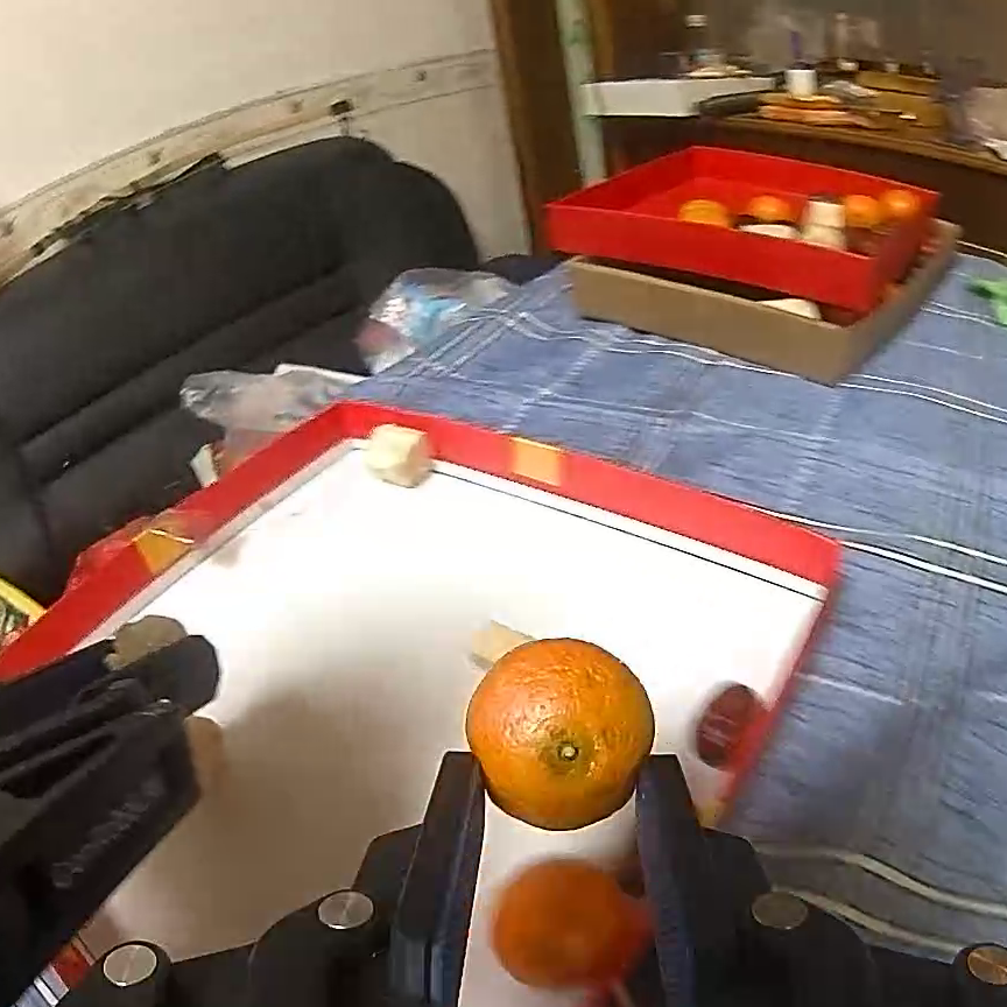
The orange @ (562, 723) has a width of 3 centimetres.
Checking the orange @ (562, 723) against the red-rimmed white tray @ (342, 591), the one with less depth is the orange.
